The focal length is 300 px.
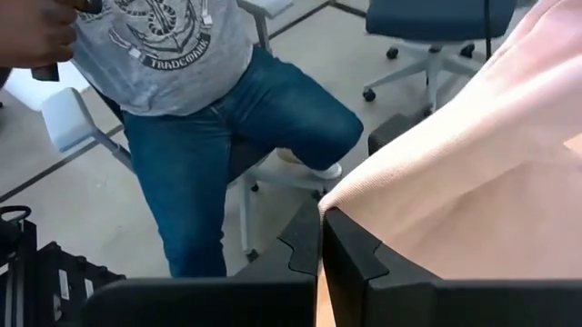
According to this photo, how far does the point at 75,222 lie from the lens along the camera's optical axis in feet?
5.250

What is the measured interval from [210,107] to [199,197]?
246 millimetres

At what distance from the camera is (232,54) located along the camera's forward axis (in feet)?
2.436

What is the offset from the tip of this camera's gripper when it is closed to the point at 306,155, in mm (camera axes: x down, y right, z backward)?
(-44, 37, -769)

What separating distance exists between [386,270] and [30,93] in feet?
9.342

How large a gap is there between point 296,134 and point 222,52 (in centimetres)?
28.6

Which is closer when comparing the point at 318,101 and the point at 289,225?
the point at 289,225

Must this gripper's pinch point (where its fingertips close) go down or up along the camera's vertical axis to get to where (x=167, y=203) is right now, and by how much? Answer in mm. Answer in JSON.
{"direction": "down", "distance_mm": 78}

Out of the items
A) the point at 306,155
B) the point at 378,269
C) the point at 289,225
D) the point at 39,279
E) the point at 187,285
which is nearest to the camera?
the point at 187,285

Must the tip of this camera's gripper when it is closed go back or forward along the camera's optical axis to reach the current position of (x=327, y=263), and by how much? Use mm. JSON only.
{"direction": "back", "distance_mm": 20}

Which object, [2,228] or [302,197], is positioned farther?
[302,197]

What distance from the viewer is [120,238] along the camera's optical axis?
1.455 meters

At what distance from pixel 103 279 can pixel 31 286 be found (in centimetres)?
11.3

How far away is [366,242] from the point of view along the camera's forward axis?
0.074m

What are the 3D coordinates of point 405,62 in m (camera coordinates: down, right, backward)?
(-0.612, 0.682, -1.751)

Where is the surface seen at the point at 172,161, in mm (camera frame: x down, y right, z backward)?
(-8, -299, -741)

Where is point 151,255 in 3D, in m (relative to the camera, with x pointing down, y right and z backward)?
(0.421, -0.644, -1.349)

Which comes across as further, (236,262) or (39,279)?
(236,262)

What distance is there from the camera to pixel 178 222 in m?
0.708

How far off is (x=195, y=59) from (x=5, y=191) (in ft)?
6.760

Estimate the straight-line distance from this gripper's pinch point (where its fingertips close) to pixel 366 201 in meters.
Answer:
0.018

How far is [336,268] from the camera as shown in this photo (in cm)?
8.1

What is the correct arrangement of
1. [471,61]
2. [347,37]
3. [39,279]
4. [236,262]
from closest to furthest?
[39,279], [236,262], [471,61], [347,37]

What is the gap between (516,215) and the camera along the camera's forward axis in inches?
7.02

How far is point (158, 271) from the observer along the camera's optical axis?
1.291 metres

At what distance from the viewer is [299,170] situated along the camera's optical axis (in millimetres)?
1373

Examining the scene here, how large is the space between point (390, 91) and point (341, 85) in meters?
0.298
